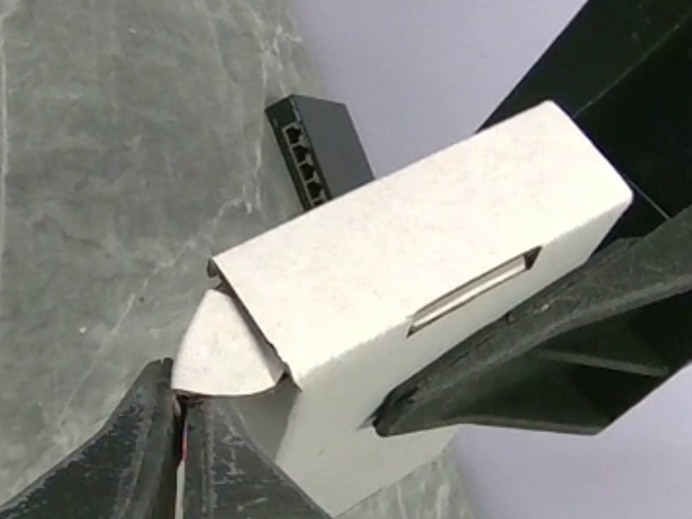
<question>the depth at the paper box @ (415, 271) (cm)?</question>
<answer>14.7</answer>
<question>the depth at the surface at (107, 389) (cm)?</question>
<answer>37.5</answer>
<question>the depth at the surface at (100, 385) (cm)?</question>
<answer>37.3</answer>
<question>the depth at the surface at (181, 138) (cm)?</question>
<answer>51.5</answer>
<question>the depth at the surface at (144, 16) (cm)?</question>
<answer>52.9</answer>
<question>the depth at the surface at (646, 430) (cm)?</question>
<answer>71.0</answer>
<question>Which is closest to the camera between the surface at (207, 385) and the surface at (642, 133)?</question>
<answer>surface at (207, 385)</answer>
